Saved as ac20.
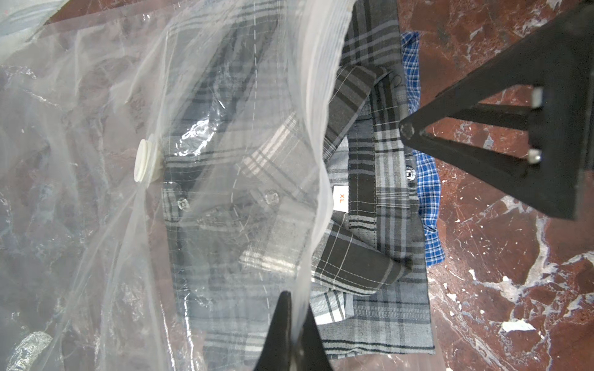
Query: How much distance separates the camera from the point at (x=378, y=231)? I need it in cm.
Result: 18.7 centimetres
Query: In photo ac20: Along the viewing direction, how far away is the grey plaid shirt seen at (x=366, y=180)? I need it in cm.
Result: 19.0 centimetres
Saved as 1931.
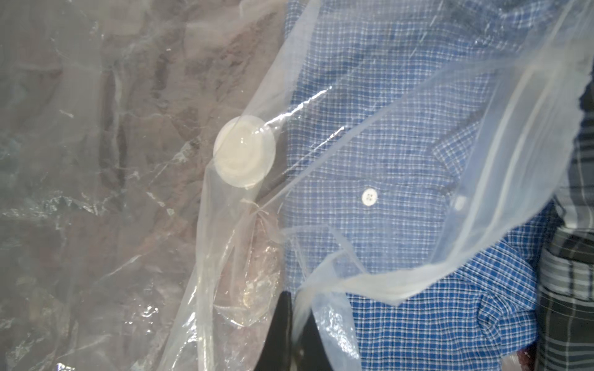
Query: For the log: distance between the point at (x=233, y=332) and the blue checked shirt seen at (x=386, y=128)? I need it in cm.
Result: 20.1 centimetres
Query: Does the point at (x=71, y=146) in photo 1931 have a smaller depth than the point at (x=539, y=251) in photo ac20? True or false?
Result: true
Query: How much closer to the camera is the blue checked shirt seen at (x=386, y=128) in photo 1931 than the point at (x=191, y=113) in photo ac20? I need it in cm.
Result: 2.6 centimetres
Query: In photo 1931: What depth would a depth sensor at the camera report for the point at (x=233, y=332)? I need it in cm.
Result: 17.7 centimetres
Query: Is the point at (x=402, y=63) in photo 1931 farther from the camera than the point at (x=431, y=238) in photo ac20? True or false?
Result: false
